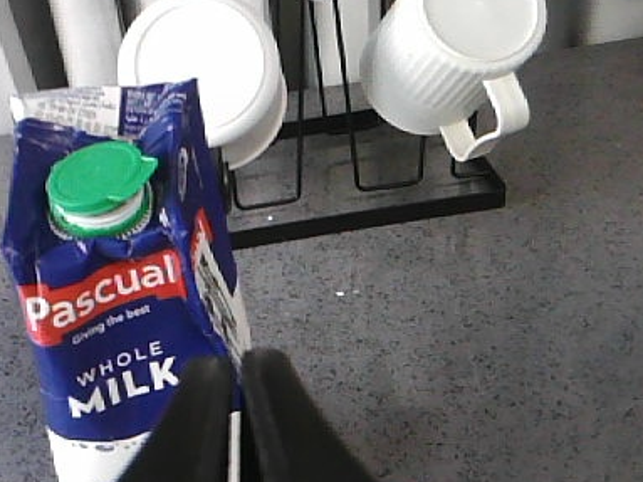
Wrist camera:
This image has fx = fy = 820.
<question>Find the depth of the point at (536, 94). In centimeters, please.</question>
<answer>about 65.4cm</answer>
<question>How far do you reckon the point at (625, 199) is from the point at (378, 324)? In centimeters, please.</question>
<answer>about 19.3cm</answer>
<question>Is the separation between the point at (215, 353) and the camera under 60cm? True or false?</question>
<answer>true</answer>
